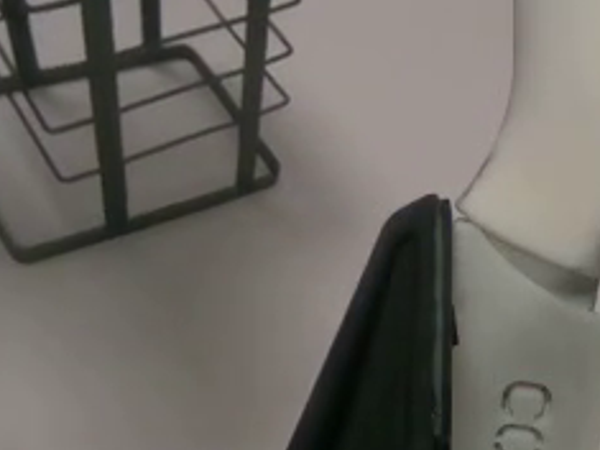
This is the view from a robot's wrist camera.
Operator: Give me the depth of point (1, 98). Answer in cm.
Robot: 49.2
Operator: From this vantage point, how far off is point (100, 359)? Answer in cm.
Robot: 41.2
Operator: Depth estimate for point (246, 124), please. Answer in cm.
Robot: 44.5
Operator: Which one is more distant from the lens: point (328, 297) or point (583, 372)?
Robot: point (328, 297)
